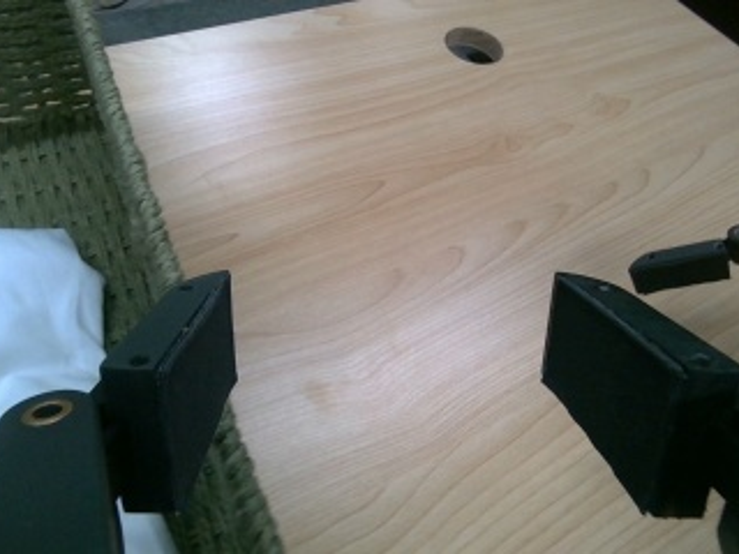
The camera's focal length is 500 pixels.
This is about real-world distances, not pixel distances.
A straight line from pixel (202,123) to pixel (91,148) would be 6.9 centimeters long.
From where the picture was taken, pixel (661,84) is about 42.5 centimeters away.
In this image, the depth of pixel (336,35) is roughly 39.2 centimeters.
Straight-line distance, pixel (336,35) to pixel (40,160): 23.3 centimeters.
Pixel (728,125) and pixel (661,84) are 6.1 centimeters apart.
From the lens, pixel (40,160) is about 28.0 centimeters away.
